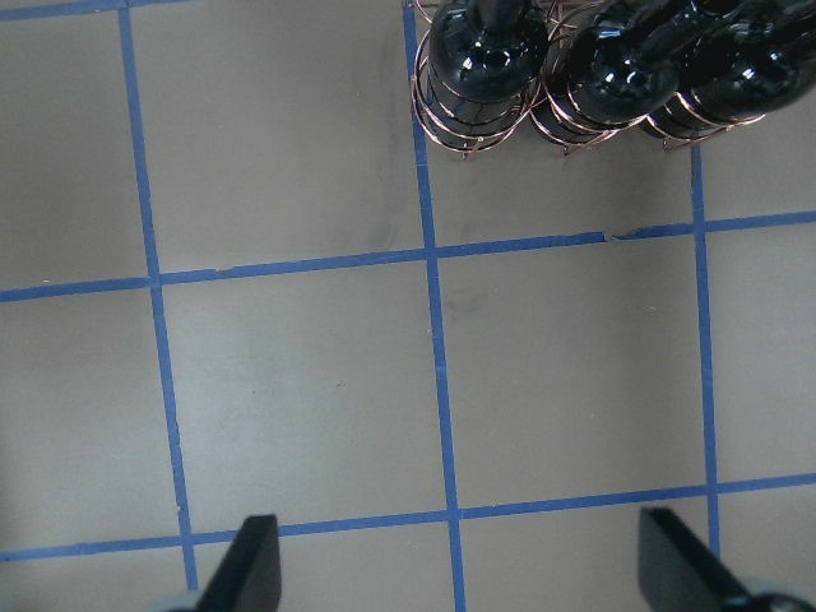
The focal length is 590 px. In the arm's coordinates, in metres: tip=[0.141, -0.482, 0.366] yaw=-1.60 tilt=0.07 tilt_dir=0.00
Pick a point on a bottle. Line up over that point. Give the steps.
Bottle: at (486, 43)
Where the gripper would land: (427, 359)
Gap right in the image ~ 0.031 m
Gap up in the image ~ 0.199 m
Image right, in the arm's axes = (cos(yaw), sin(yaw)) = (cos(-1.60), sin(-1.60)) = (-0.029, -1.000)
Image up, in the arm's axes = (-sin(yaw), cos(yaw)) = (1.000, -0.029)
Move = gap right * image right + gap up * image up = 0.031 * (-0.029, -1.000) + 0.199 * (1.000, -0.029) = (0.198, -0.037) m
Goal = tip + move = (0.141, -0.482) + (0.198, -0.037) = (0.339, -0.519) m
Distance to move = sqrt(0.198**2 + (-0.037)**2) = 0.201 m
Already lined up (within 0.02 m)? 0.201 >= 0.02, so no
